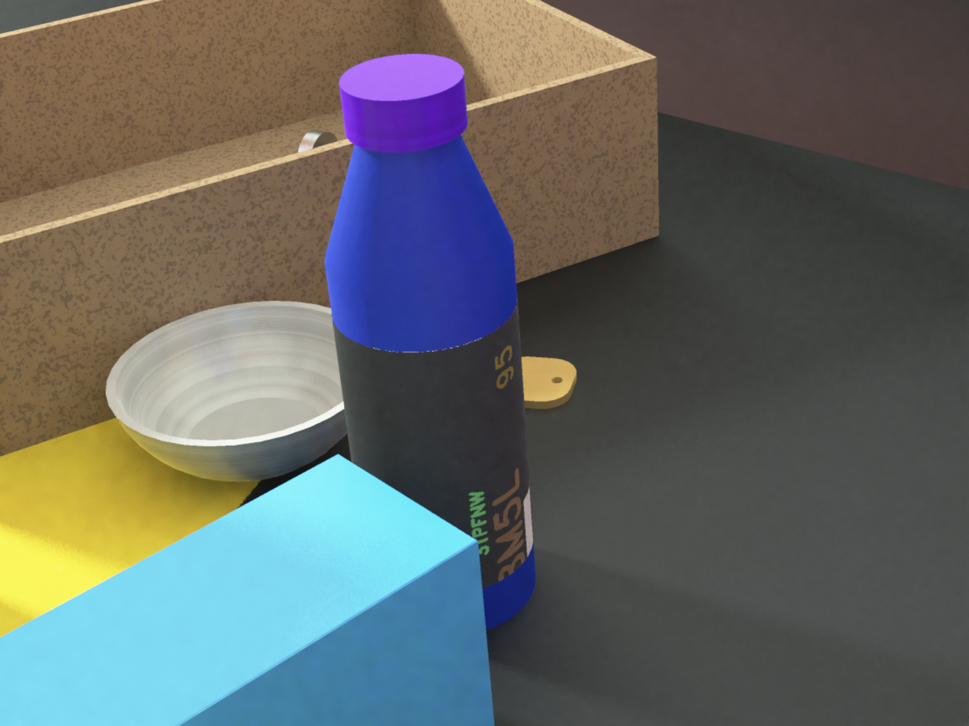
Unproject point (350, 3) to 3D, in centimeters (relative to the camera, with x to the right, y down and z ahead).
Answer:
(-6.2, -16.8, 74.6)

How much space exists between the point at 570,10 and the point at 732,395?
0.443 meters

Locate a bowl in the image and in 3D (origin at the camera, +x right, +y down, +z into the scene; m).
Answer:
(234, 390), at (-0.086, 0.010, 0.549)

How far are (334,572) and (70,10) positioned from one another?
66.3 centimetres

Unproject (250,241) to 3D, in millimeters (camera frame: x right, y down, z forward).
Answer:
(-80, -42, 548)

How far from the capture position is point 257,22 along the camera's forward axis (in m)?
0.727

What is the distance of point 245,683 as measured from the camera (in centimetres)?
33.0

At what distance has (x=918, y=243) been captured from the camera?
24.43 inches

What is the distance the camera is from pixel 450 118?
37.9cm

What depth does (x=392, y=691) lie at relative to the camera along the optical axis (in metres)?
0.364

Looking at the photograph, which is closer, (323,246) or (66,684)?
(66,684)

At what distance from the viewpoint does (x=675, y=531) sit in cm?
47.7

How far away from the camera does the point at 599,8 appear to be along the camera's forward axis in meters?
0.909

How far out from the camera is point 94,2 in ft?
3.106

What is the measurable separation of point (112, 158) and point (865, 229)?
0.332 metres

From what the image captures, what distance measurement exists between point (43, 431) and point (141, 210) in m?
0.084

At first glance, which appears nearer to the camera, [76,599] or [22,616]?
[76,599]

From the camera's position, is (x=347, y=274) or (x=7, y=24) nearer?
(x=347, y=274)
